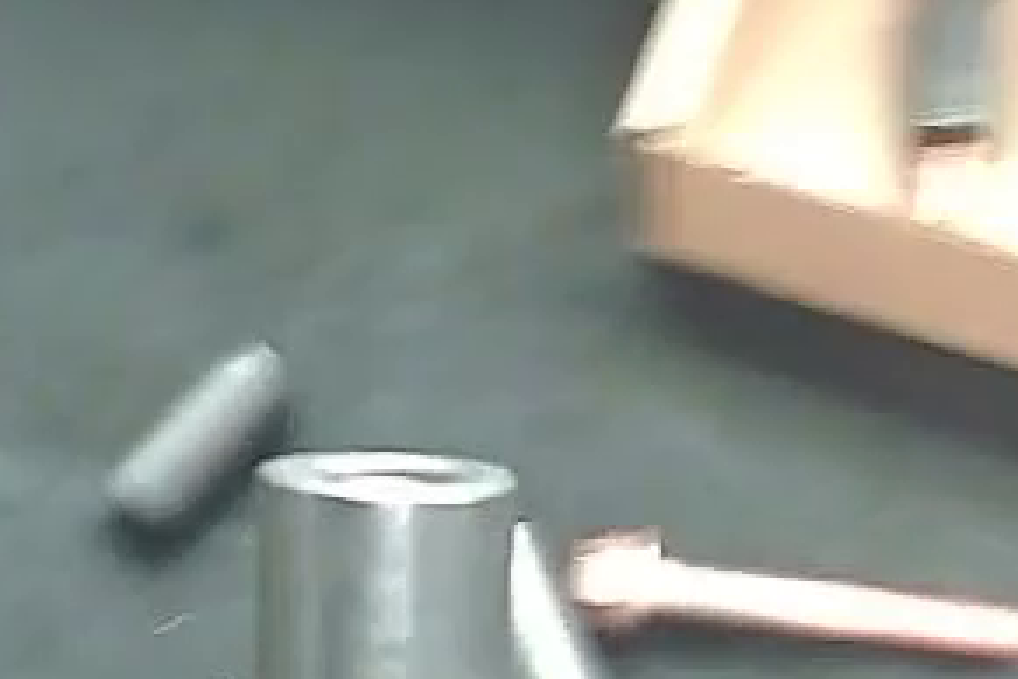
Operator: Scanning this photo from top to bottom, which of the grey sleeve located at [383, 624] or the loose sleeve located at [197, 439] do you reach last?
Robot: the grey sleeve
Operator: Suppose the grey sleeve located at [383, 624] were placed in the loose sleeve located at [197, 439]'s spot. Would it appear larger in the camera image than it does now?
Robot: no
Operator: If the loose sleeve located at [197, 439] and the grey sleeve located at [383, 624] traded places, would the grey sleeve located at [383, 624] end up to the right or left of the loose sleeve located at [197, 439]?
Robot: left
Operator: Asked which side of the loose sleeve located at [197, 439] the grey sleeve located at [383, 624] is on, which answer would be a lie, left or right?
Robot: left
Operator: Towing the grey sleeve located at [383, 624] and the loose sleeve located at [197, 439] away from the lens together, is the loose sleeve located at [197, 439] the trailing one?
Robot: no
